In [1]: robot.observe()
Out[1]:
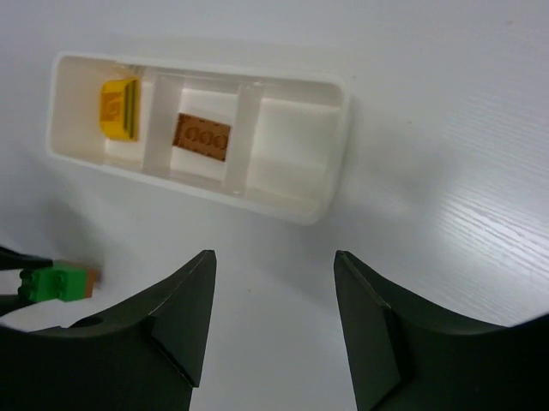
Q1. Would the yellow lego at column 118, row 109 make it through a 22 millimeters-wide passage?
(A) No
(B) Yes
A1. (A) No

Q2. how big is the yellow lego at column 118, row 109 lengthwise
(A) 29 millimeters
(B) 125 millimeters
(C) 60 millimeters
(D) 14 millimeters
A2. (C) 60 millimeters

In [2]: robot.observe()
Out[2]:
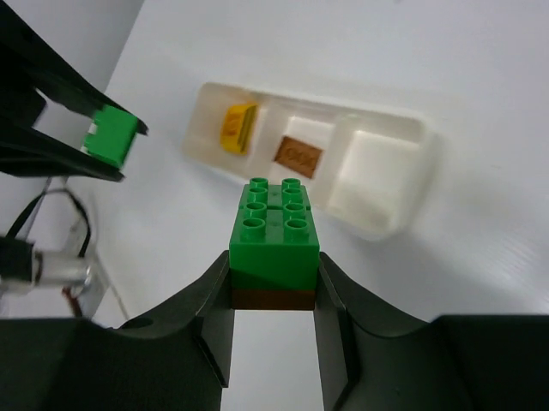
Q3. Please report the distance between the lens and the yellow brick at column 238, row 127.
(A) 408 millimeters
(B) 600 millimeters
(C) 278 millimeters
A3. (A) 408 millimeters

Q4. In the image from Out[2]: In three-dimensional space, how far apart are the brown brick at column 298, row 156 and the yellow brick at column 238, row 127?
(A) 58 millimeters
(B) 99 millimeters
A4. (B) 99 millimeters

